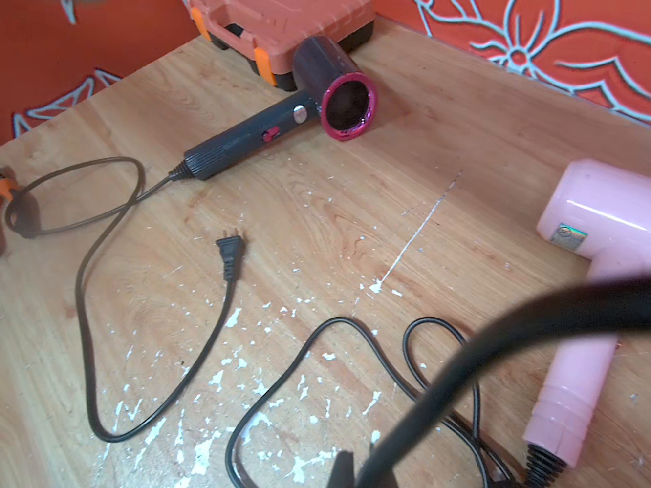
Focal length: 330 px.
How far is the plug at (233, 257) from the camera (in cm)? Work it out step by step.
True size ≈ 4.1 cm
Edges: (228, 236), (238, 276)
Size in the image = √((238 − 228)² + (276 − 236)²) = 41 px
Depth = focal length × true size / size in the image = 330 × 4.1 / 41 = 33.0 cm
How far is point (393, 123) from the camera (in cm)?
43.1
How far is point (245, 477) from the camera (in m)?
0.253
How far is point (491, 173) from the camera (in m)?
0.377
